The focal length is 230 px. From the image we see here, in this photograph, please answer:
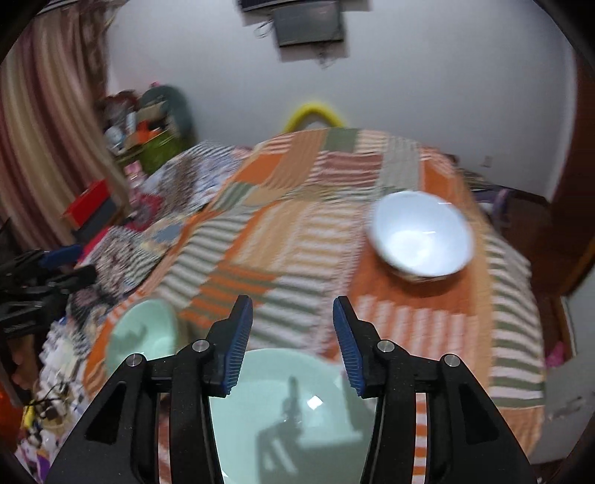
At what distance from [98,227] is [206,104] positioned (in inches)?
44.73

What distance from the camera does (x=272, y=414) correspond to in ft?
0.62

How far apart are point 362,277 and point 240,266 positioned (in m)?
0.19

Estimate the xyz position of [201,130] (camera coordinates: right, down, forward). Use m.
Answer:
(-0.693, -0.909, 1.525)

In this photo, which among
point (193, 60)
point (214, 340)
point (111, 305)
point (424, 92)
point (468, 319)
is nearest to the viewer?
point (214, 340)

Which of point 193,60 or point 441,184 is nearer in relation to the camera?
point 441,184

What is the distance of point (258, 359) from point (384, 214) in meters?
0.25

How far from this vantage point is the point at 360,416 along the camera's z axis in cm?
16.1

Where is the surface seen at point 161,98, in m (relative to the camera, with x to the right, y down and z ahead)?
(-0.945, -1.089, 1.219)

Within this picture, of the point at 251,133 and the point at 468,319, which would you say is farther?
the point at 251,133

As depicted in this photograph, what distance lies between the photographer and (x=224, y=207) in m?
0.59

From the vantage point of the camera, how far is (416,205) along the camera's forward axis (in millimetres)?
308

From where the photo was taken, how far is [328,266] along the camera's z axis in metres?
0.31

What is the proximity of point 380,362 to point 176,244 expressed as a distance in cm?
54.8

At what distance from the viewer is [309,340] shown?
0.784 feet

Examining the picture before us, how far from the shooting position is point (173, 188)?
870mm

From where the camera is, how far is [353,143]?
63.2 cm

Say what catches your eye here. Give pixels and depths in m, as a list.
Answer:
- plate (293,416): 0.185 m
